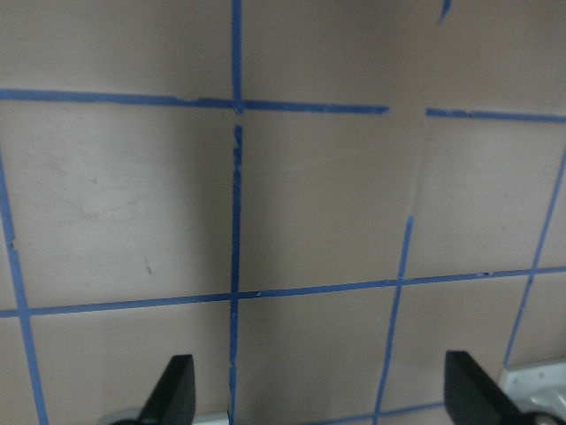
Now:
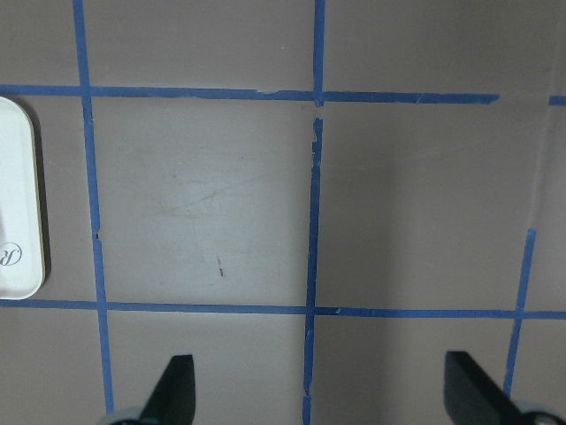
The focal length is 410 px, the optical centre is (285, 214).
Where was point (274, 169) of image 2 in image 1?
[198, 173]
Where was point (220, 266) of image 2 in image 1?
[148, 265]
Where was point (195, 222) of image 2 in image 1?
[119, 226]
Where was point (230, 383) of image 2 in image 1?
[161, 367]
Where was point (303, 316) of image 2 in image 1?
[228, 301]
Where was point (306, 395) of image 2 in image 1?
[231, 367]
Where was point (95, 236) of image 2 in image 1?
[10, 246]
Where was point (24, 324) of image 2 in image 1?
out of view
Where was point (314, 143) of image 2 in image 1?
[235, 149]
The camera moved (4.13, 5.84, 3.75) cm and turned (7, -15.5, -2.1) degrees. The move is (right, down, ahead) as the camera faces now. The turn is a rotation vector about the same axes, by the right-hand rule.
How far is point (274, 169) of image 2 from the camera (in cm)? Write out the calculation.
In image 1: (198, 173)
Lens distortion: small
Without the rotation = (198, 173) rotated by (-7, 15.5, 2.1) degrees = (311, 223)
Parallax in y = 223 - 169 = 54 px
Pixels from centre = 223 - 214 = 9 px
Depth = (focal length * move down - pixels from centre * move ahead) / parallax = (410 * 5.84 - 9 * 3.75) / 54 = (2394.4 - 33.75) / 54 = 2360.65 / 54 = 43.7 cm
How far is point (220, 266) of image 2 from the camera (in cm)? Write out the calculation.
In image 1: (148, 265)
Lens distortion: small
Without the rotation = (148, 265) rotated by (-7, 15.5, 2.1) degrees = (260, 310)
Parallax in y = 310 - 266 = 44 px
Pixels from centre = 310 - 214 = 96 px
Depth = (focal length * move down - pixels from centre * move ahead) / parallax = (410 * 5.84 - 96 * 3.75) / 44 = (2394.4 - 360) / 44 = 2034.4 / 44 = 46.2 cm
